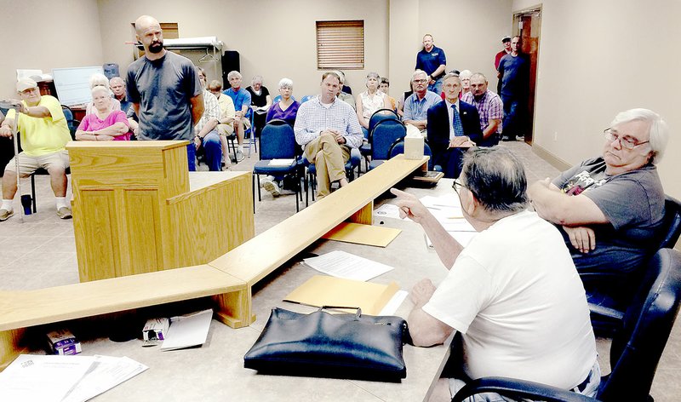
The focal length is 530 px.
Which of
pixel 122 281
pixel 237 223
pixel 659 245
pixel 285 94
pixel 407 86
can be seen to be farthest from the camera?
pixel 407 86

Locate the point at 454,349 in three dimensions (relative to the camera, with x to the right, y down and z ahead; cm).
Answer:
(35, 45, 158)

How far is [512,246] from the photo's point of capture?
4.39ft

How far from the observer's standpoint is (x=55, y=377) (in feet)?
4.13

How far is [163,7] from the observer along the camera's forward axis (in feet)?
36.1

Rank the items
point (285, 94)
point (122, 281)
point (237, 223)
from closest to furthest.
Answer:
point (122, 281) → point (237, 223) → point (285, 94)

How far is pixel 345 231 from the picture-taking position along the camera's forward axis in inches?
99.7

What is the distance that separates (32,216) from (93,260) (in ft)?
9.72

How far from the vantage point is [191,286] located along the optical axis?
1562 mm

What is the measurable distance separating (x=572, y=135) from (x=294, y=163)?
11.8 feet

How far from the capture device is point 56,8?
971 cm

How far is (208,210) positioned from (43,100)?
3273 mm

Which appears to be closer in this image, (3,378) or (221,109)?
(3,378)

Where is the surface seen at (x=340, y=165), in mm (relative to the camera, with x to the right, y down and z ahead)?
(-4, -331, 4922)

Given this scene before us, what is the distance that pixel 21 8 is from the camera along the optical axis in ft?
28.7

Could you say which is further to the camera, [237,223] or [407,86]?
[407,86]

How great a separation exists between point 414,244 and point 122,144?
158cm

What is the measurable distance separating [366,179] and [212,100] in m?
4.03

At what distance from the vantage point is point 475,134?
16.1ft

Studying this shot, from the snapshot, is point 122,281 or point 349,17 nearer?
point 122,281

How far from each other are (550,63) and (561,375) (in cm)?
718

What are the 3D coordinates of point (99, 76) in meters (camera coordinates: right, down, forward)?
(-2.38, -1.23, 5.17)

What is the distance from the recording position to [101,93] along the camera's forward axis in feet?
16.3
